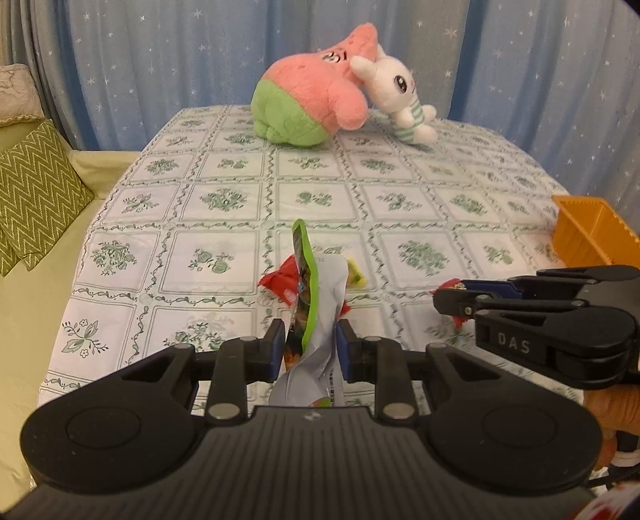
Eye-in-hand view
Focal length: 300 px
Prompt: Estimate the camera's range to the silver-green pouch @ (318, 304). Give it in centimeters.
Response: 14.2 cm.

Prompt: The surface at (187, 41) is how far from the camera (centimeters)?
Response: 59.7 cm.

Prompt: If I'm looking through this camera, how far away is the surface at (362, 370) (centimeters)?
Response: 9.8 cm.

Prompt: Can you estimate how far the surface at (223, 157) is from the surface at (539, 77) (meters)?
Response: 0.862 m.

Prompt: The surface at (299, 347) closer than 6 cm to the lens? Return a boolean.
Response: False

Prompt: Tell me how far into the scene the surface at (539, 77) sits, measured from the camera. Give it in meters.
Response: 0.545 m.

